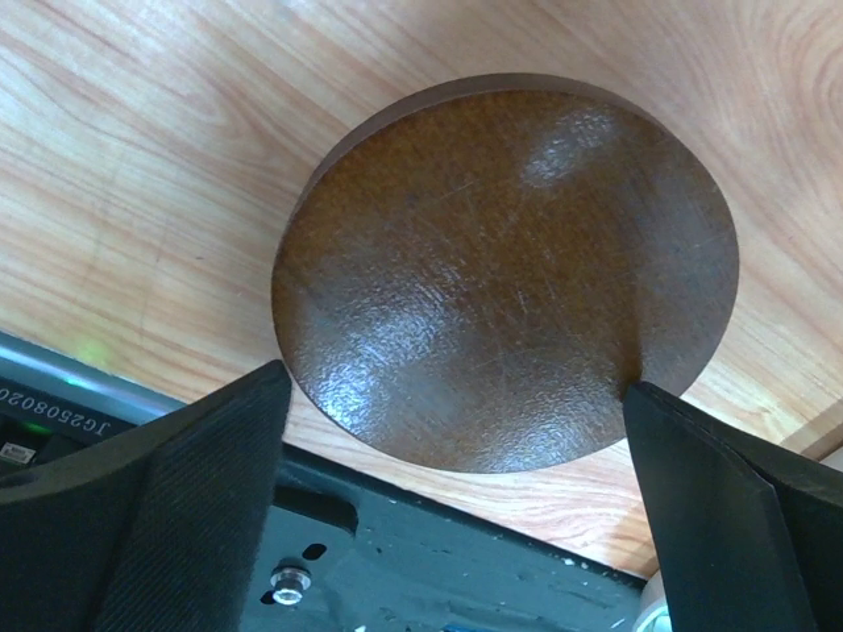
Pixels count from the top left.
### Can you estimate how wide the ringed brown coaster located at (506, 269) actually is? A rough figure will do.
11 cm, roughly.

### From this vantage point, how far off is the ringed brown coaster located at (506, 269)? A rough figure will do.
The ringed brown coaster located at (506, 269) sits about 13 cm away.

